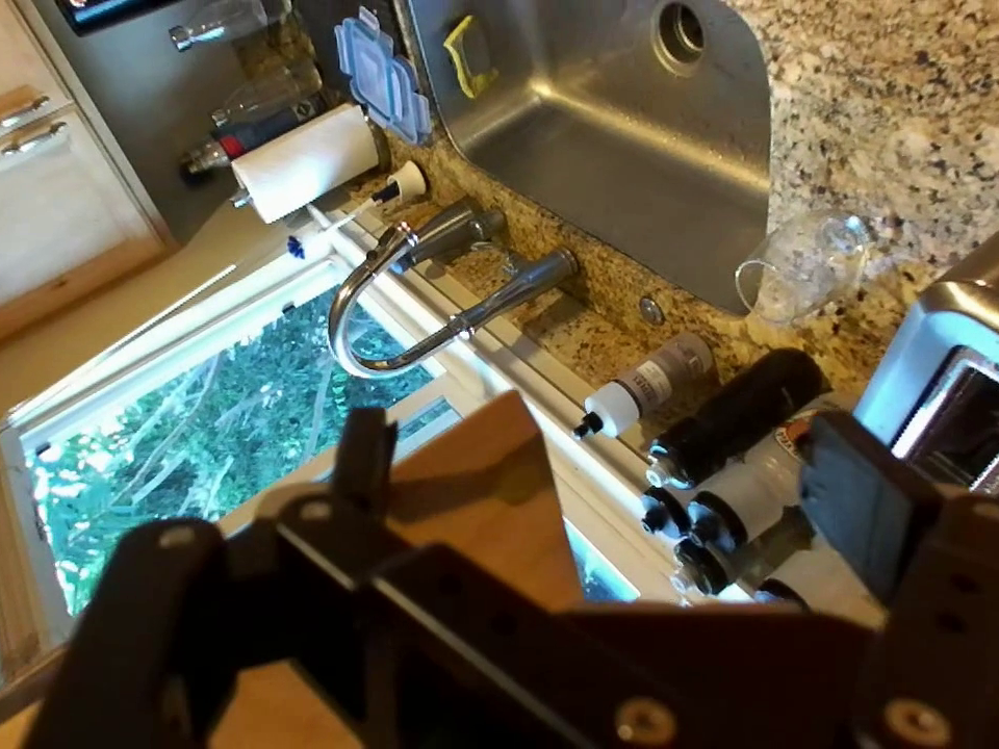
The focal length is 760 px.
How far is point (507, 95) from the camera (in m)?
1.397
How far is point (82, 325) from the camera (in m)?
1.581
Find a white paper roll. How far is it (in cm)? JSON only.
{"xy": [325, 152], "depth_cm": 159.6}
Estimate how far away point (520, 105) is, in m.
1.411
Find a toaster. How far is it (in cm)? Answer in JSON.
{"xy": [991, 393], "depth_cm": 46.3}
